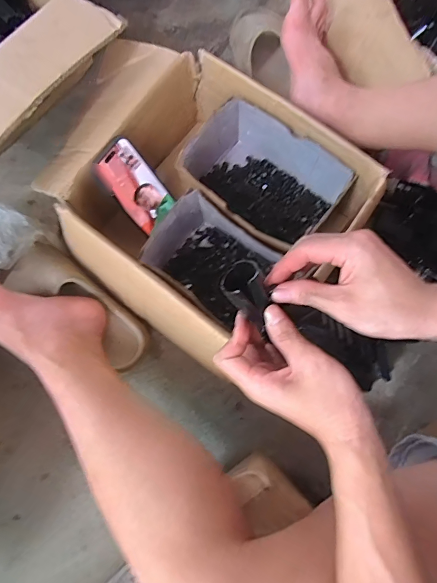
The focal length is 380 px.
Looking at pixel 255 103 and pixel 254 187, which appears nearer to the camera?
pixel 255 103

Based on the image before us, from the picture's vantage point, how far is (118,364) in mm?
526

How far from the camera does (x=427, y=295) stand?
298 millimetres

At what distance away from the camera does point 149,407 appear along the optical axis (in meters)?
0.439

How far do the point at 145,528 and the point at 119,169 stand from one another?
416 mm

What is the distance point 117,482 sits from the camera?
1.206 ft

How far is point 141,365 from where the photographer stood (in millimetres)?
558

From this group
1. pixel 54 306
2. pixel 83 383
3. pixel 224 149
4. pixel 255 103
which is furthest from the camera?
pixel 224 149

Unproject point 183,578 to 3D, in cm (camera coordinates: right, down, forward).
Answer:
(-2.8, 23.5, 31.3)

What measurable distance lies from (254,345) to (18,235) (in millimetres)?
385

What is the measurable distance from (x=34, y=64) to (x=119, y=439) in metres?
0.477

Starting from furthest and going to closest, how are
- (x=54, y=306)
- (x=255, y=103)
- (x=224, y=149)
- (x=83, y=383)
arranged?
(x=224, y=149) → (x=255, y=103) → (x=54, y=306) → (x=83, y=383)

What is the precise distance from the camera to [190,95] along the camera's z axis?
0.588m

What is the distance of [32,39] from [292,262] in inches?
19.49

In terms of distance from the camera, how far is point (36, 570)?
0.495 m

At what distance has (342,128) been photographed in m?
0.544

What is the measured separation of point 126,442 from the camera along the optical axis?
39.4 cm

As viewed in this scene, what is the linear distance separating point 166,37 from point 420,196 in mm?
541

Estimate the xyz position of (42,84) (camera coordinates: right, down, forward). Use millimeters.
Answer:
(-222, -261, 482)

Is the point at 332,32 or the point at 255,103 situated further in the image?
the point at 332,32

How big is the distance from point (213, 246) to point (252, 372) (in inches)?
11.56

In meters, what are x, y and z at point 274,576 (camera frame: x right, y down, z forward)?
(0.045, 0.228, 0.306)

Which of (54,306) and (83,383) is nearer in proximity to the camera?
(83,383)
